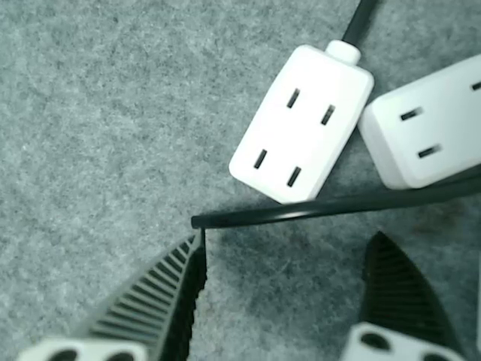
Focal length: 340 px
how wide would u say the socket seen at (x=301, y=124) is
~30 millimeters
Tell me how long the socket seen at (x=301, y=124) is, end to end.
~56 millimeters
